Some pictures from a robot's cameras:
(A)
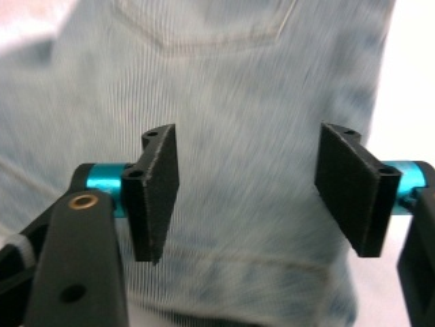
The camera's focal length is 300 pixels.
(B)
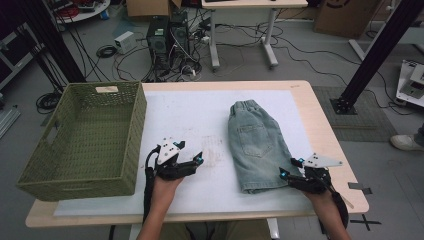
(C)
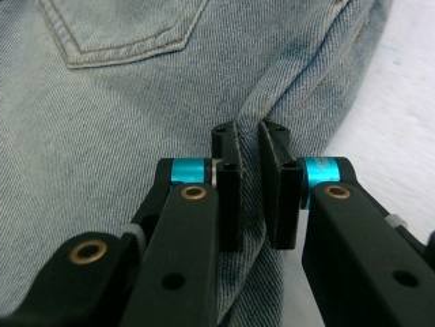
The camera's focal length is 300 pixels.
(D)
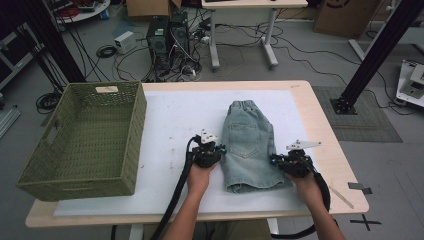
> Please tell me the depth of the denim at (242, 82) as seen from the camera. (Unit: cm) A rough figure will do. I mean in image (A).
Along the camera's viewing axis, the denim at (242, 82) is 15 cm out.
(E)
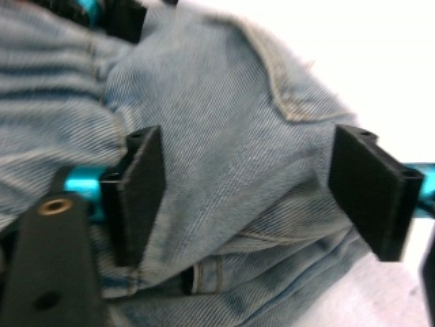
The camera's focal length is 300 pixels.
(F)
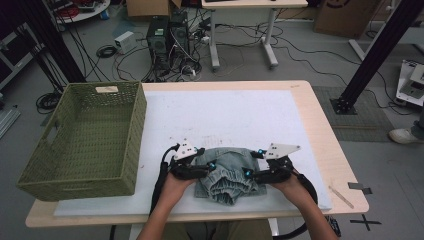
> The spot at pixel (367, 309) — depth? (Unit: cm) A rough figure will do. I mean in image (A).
The spot at pixel (367, 309) lies at roughly 11 cm from the camera.
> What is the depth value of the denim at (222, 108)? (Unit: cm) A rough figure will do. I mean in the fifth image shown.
Looking through the camera, the denim at (222, 108) is about 12 cm away.
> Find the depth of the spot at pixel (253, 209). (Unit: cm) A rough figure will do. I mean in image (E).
The spot at pixel (253, 209) has a depth from the camera of 10 cm.
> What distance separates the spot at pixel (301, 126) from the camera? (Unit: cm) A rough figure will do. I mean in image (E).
Looking through the camera, the spot at pixel (301, 126) is about 11 cm away.
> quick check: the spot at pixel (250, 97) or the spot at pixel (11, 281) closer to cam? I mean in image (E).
Of the spot at pixel (250, 97) and the spot at pixel (11, 281), the shallower in depth is the spot at pixel (11, 281).
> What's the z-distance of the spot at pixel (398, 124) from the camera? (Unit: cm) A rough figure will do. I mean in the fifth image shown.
From the look of it, the spot at pixel (398, 124) is 18 cm from the camera.
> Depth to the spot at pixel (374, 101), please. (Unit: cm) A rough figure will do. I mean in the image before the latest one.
The distance between the camera and the spot at pixel (374, 101) comes out to 19 cm.
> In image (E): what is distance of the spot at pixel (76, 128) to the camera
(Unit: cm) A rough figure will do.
The spot at pixel (76, 128) sits 10 cm from the camera.
